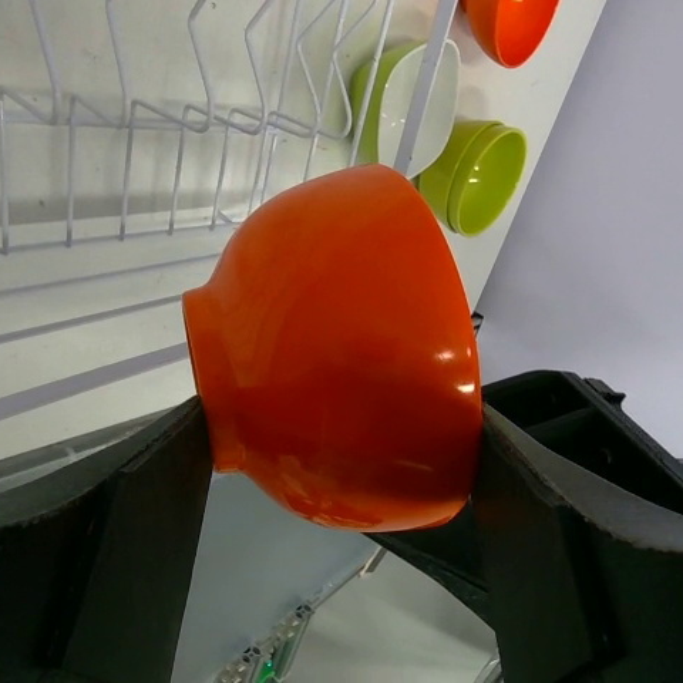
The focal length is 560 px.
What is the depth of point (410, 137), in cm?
31.9
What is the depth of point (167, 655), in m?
0.12
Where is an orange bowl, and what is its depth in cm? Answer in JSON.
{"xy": [332, 342], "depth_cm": 12.3}
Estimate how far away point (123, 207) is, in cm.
31.9
